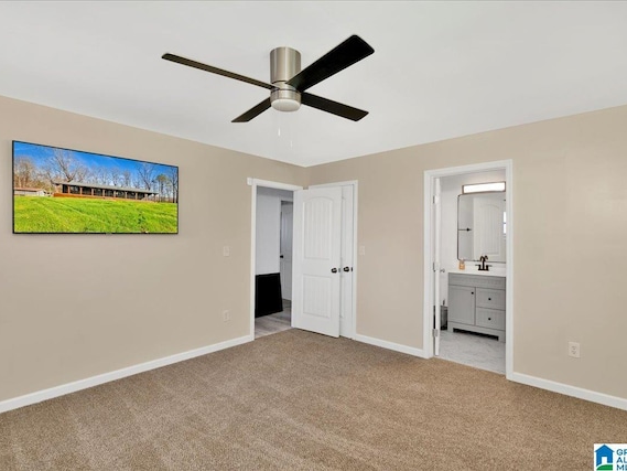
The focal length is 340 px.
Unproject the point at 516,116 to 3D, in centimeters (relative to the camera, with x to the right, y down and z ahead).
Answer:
(178, -104, 298)

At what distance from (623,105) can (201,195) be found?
13.0 ft

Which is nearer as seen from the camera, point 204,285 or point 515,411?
point 515,411

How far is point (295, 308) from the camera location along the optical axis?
16.5 feet

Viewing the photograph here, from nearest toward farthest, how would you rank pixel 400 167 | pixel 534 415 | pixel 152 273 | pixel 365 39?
pixel 365 39 → pixel 534 415 → pixel 152 273 → pixel 400 167

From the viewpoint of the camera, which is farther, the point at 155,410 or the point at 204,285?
the point at 204,285

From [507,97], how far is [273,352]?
11.0 ft

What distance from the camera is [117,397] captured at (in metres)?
2.80

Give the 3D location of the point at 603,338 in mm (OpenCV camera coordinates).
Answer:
(2381, 842, 2795)

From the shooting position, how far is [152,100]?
8.78ft

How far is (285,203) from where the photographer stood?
719 centimetres

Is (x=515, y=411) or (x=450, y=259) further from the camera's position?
(x=450, y=259)

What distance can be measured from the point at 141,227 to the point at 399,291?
2925mm

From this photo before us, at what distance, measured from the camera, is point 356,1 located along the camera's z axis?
1554 mm

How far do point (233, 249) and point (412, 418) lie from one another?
2652 millimetres

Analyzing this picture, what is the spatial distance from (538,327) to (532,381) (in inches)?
19.6

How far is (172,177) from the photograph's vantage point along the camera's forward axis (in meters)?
3.56

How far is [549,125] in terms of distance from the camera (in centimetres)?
305

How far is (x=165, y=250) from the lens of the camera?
3534 millimetres

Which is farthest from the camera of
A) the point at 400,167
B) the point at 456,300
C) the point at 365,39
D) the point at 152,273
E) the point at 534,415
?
the point at 456,300

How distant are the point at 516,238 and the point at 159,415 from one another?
3433 millimetres

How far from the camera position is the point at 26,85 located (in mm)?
2410

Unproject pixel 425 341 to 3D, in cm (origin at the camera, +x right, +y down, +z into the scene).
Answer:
(126, 119, 381)
